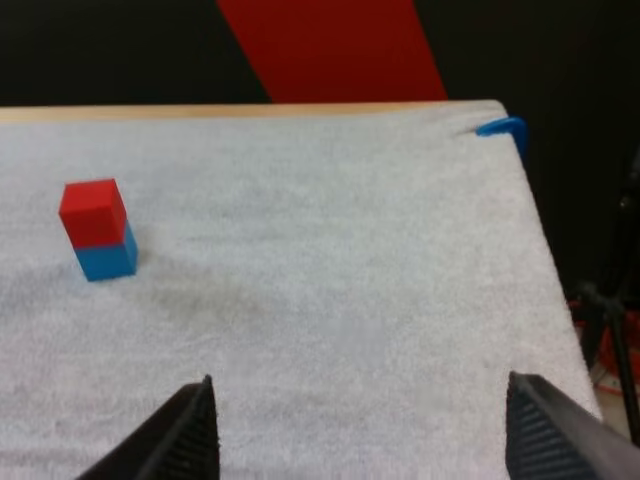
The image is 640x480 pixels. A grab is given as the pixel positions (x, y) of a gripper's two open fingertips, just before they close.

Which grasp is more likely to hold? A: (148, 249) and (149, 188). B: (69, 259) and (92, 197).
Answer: B

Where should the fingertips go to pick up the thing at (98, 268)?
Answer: [[60, 229], [136, 219]]

